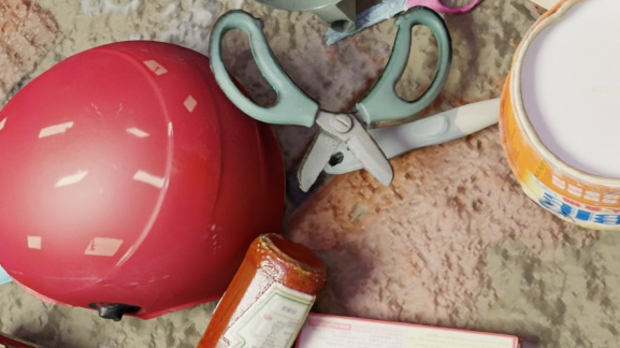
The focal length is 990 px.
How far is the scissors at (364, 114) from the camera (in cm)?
70.7
